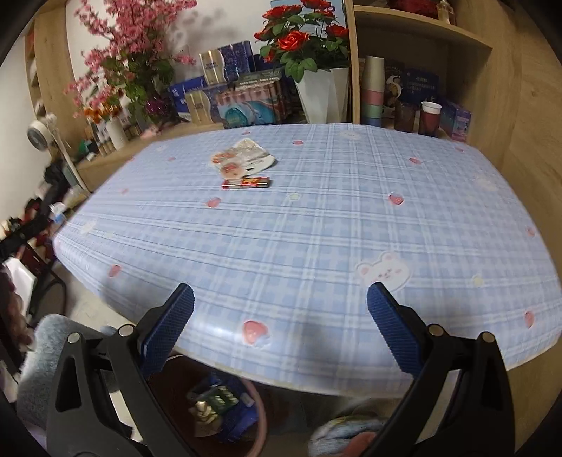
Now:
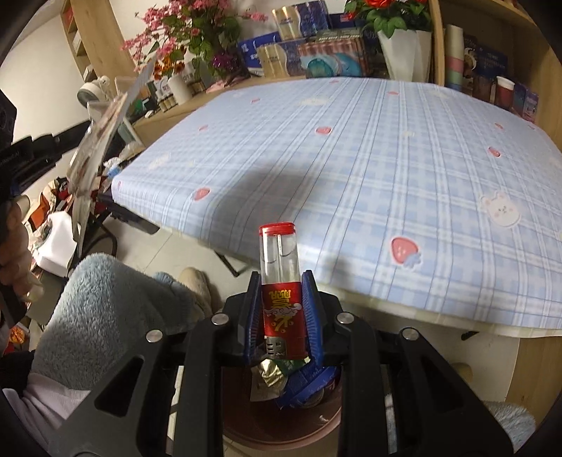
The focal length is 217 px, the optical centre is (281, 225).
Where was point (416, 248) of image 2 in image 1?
[265, 330]
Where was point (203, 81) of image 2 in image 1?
[139, 124]
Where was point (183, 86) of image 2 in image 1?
[120, 131]
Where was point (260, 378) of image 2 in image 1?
[199, 417]
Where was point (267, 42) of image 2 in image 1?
[195, 86]
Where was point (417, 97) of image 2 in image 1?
[323, 144]
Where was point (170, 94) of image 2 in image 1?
[109, 138]
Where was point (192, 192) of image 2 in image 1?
[109, 268]
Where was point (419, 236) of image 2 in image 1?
[271, 318]
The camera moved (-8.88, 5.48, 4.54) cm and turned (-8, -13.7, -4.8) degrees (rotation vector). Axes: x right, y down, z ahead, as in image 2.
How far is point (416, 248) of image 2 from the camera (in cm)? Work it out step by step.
Match in image 1: (265, 330)
Lens distortion: too large to triangulate
Estimated depth: about 15.9 cm
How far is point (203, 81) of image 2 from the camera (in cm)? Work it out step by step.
Match in image 1: (139, 124)
Lens distortion: too large to triangulate
Estimated depth: about 107.0 cm
